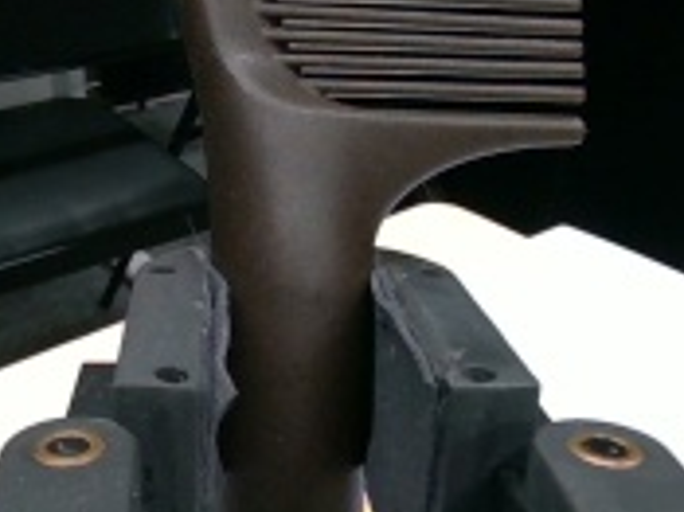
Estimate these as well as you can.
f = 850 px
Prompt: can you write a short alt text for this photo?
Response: a dark brown comb held upright by its handle between two dark gripper jaws, above a white surface.

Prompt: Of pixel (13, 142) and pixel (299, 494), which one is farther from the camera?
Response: pixel (13, 142)

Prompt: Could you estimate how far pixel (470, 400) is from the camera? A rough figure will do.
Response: 3 inches

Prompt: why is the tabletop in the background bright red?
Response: it isn't red, the tabletop is white.

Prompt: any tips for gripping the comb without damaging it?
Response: hold it by the handle, not the teeth

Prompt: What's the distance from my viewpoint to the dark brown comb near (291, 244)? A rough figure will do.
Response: 4 inches

